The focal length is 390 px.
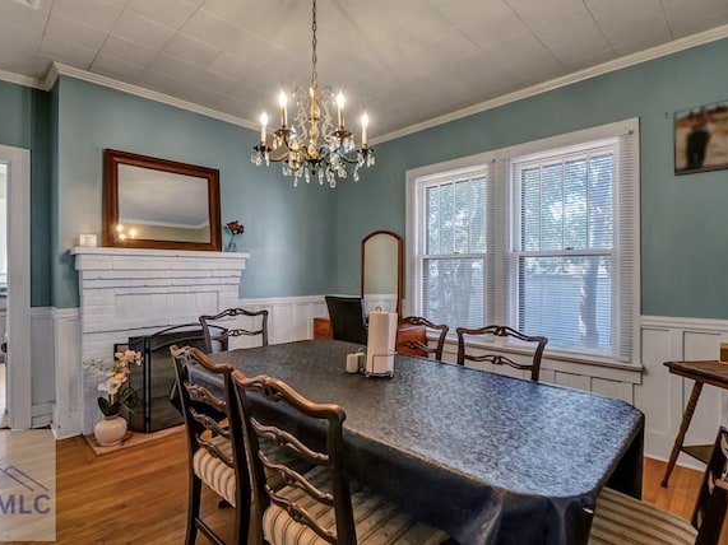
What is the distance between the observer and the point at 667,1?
2.24 meters

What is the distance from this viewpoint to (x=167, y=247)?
11.0 ft

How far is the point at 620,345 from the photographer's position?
113 inches

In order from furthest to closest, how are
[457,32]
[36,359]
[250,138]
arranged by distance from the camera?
[250,138], [36,359], [457,32]

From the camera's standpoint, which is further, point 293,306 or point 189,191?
point 293,306

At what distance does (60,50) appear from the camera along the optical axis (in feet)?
8.57

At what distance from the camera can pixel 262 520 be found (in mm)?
1260

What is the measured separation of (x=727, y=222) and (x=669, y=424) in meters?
1.36

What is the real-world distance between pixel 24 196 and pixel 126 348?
146 centimetres

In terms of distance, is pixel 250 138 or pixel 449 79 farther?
pixel 250 138

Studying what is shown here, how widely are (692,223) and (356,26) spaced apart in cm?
250

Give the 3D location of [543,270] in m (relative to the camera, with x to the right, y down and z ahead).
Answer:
(1.48, -0.02, 3.29)

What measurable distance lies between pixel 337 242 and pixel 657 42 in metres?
3.34

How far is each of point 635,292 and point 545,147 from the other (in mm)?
1293

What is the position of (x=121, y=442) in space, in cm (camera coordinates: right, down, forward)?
(-178, 125, 278)

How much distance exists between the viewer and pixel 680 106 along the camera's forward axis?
8.73 feet

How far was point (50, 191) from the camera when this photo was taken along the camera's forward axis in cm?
307

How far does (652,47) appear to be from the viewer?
2702mm

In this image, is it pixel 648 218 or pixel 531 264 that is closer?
pixel 648 218

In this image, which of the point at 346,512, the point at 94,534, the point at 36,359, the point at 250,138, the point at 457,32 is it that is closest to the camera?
the point at 346,512

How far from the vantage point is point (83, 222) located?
2.96m

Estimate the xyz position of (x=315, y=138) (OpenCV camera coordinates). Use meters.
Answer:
(-0.26, -0.70, 2.01)

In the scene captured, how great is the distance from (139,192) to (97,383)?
157 cm
